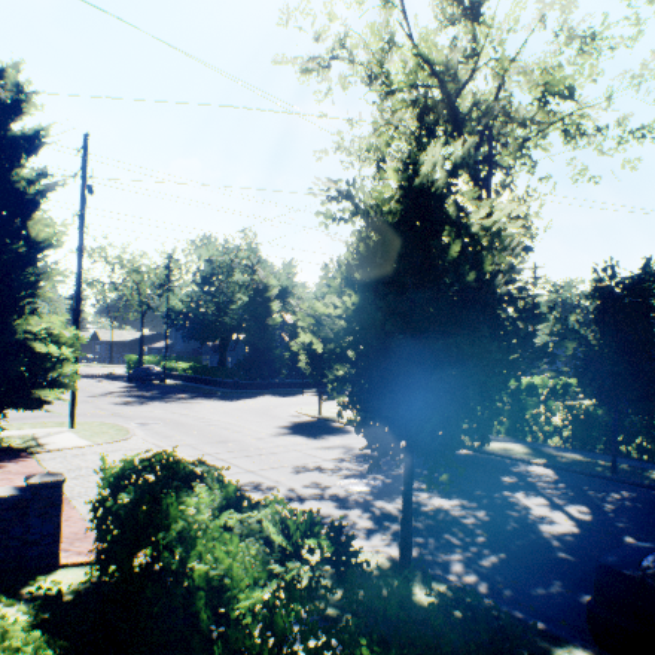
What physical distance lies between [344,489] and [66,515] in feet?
19.5

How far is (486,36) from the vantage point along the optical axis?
19.9 meters

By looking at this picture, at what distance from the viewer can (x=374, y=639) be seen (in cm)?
273

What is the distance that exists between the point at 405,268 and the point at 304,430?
596 inches

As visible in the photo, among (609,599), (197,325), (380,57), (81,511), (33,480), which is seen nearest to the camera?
(609,599)

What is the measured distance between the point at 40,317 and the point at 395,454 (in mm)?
15155

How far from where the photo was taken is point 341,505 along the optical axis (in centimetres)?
1053

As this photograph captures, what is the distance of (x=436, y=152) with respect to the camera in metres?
6.38

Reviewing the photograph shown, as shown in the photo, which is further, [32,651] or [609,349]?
[609,349]

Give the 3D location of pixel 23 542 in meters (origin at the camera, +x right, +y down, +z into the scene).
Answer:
(-4.21, 3.02, 6.95)

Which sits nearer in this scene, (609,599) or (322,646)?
(322,646)

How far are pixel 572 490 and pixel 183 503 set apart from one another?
34.6 ft

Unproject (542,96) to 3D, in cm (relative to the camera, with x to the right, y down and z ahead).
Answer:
(841, -897, 1815)

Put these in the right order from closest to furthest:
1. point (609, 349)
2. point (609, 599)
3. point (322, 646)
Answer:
1. point (322, 646)
2. point (609, 599)
3. point (609, 349)

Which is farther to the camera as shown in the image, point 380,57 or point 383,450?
point 380,57

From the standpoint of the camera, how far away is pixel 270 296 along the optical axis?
43.2 meters

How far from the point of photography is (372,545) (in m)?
8.29

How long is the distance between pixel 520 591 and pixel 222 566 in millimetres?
5007

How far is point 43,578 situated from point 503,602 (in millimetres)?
6322

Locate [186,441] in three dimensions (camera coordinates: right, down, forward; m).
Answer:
(-5.06, 4.19, 17.78)

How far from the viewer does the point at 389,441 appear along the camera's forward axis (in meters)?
6.87

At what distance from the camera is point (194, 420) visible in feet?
75.7

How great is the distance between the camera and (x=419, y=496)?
11.2m
